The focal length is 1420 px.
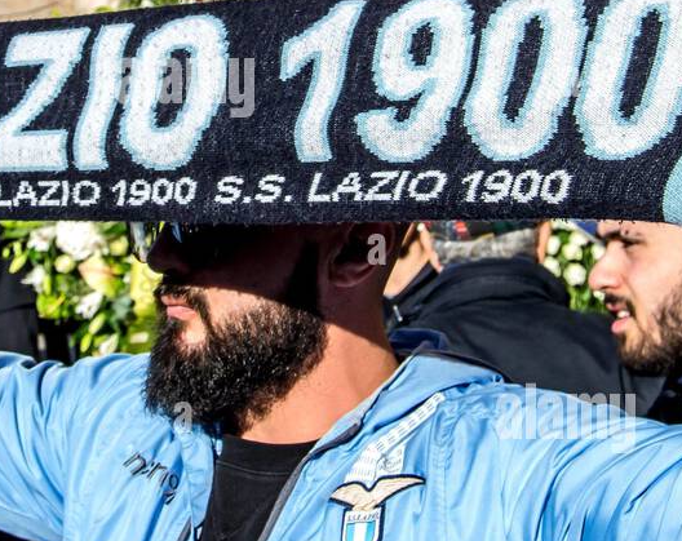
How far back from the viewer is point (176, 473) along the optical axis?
89.6 inches

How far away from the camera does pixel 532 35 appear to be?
178 centimetres

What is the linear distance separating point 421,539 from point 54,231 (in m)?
4.37

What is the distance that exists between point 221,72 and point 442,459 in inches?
25.1

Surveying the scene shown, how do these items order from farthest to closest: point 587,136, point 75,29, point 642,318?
1. point 642,318
2. point 75,29
3. point 587,136

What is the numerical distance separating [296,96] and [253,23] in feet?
0.45

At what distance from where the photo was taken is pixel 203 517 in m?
2.26

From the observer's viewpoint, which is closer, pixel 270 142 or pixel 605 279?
pixel 270 142

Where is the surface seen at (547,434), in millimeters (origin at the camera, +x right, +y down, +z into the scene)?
(290, 231, 2106)

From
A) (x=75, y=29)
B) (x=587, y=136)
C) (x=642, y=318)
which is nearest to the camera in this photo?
(x=587, y=136)

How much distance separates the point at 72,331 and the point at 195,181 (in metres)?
5.03

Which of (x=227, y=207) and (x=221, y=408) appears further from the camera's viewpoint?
(x=221, y=408)

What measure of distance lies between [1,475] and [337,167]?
1.01 meters

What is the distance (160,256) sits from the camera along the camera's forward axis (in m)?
2.32

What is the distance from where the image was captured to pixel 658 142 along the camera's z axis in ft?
5.60

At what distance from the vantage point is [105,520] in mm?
2251

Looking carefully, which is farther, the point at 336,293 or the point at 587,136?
the point at 336,293

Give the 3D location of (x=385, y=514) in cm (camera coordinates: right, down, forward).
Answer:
(6, 34, 206)

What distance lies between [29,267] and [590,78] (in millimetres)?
4957

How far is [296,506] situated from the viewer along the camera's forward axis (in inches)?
84.6

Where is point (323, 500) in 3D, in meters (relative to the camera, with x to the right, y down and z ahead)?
(-0.03, 0.33, 2.13)

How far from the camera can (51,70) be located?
2059 millimetres

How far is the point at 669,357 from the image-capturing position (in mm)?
3540
